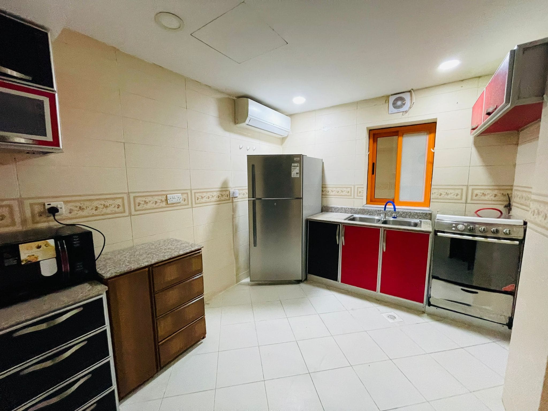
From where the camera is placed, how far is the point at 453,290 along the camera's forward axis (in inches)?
77.9

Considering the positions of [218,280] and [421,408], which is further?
[218,280]

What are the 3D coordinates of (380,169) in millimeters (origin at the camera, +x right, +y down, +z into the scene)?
(1516, -513, 2998)

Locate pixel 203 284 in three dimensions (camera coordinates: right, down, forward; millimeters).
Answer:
(-724, 812, 2168)

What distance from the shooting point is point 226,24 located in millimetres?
1389

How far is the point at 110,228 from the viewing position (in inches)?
64.0

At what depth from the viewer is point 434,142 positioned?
8.32ft

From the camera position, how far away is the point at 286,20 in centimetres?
137

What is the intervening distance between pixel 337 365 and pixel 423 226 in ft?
5.39

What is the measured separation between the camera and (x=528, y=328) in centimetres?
107

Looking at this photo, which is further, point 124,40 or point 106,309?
point 124,40

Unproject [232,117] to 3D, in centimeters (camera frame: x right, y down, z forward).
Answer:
(-52, -111, 263)

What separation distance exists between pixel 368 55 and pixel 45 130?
7.49 feet

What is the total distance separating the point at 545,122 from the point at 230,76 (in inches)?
88.3

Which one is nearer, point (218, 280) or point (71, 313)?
point (71, 313)

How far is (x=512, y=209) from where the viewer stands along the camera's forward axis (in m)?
2.10

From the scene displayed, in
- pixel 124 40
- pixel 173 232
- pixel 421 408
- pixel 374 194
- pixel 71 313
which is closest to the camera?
pixel 71 313

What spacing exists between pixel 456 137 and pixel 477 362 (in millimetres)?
2129

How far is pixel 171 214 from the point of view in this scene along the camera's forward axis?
2047mm

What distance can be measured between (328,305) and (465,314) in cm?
125

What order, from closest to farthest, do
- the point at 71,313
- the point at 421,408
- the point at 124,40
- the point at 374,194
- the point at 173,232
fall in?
the point at 71,313 < the point at 421,408 < the point at 124,40 < the point at 173,232 < the point at 374,194

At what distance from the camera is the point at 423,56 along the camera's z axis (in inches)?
70.4

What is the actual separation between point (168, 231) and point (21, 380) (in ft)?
4.03
